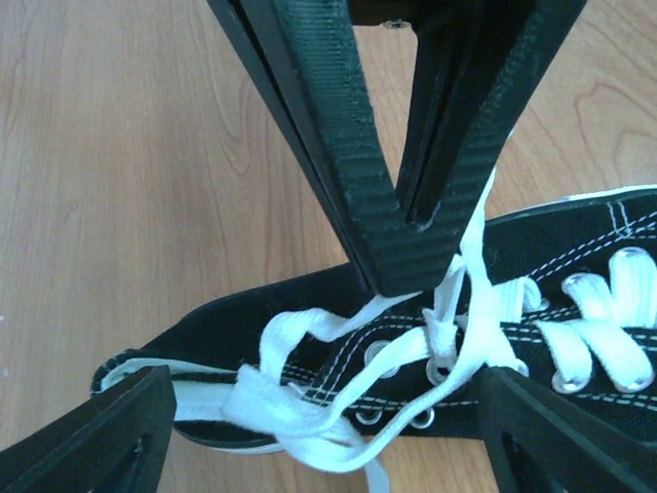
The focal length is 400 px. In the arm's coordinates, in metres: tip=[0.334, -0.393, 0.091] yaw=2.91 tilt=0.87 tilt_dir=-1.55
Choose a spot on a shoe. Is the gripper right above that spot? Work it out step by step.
Shoe: pixel (546, 295)
Spot straight below the gripper: (343, 396)
Offset right in the image ≈ 0.061 m
Offset up in the image ≈ 0.031 m
Image right, in the arm's axes = (cos(yaw), sin(yaw)) = (cos(2.91), sin(2.91)) = (-0.973, 0.230)
Image up, in the arm's axes = (-sin(yaw), cos(yaw)) = (-0.230, -0.973)
Move = offset right * image right + offset up * image up = 0.061 * (-0.973, 0.230) + 0.031 * (-0.230, -0.973) = (-0.066, -0.016) m
Target = tip + move = (0.334, -0.393) + (-0.066, -0.016) = (0.268, -0.409) m
Distance to move = sqrt((-0.066)^2 + (-0.016)^2) = 0.068 m
Lined up (within 0.02 m)? 0.068 >= 0.02, so no
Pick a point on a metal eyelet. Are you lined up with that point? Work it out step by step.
Metal eyelet: pixel (368, 418)
Spot straight below the gripper: (343, 396)
Offset right in the image ≈ 0.004 m
Offset up in the image ≈ -0.005 m
Image right, in the arm's axes = (cos(yaw), sin(yaw)) = (cos(2.91), sin(2.91)) = (-0.973, 0.230)
Image up, in the arm's axes = (-sin(yaw), cos(yaw)) = (-0.230, -0.973)
Move = offset right * image right + offset up * image up = 0.004 * (-0.973, 0.230) + (-0.005) * (-0.230, -0.973) = (-0.003, 0.006) m
Target = tip + move = (0.334, -0.393) + (-0.003, 0.006) = (0.331, -0.387) m
Distance to move = sqrt((-0.003)^2 + 0.006^2) = 0.007 m
Lined up (within 0.02 m)? 0.007 < 0.02, so yes
